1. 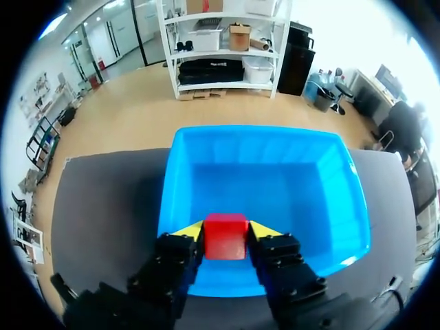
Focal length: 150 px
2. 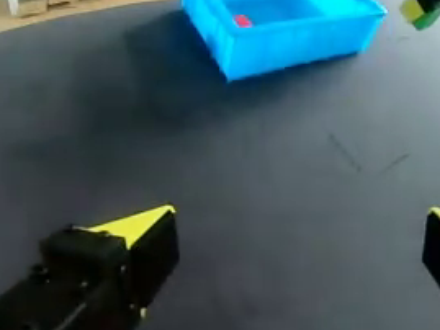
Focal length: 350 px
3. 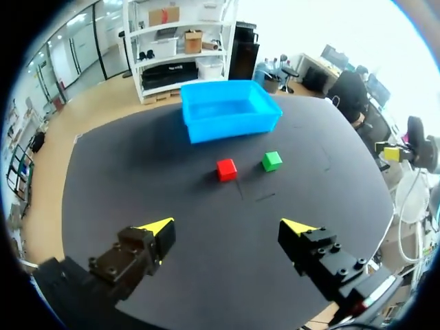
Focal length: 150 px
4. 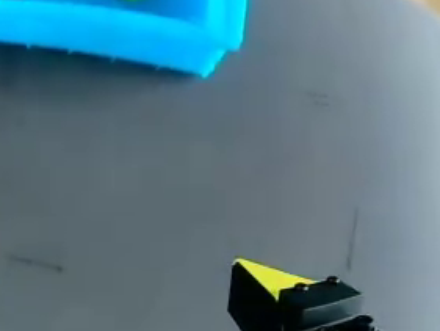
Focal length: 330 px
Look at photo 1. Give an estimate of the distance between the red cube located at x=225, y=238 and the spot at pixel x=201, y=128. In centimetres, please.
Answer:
11.7 cm
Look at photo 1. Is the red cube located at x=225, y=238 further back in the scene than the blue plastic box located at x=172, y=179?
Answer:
no
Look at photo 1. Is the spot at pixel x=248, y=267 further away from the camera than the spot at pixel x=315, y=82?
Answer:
no
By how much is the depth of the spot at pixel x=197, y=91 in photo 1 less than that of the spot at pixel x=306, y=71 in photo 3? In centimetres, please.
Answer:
55.7 cm
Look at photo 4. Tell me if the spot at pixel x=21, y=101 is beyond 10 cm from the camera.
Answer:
yes
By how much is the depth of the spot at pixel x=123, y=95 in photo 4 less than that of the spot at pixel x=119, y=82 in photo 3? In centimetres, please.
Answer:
155.2 cm
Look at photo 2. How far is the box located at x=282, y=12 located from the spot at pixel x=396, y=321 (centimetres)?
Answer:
41.9 cm
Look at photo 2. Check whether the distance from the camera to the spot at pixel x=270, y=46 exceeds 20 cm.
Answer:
yes
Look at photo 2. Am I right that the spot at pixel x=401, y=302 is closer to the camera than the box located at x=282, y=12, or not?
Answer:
yes
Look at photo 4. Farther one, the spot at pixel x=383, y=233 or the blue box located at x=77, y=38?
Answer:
the spot at pixel x=383, y=233
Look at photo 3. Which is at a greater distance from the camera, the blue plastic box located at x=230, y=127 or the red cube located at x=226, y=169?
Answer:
the blue plastic box
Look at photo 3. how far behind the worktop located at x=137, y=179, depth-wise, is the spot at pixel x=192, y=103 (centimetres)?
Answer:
11.8 cm
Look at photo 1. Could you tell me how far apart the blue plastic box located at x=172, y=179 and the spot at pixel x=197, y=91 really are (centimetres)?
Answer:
162.2 cm
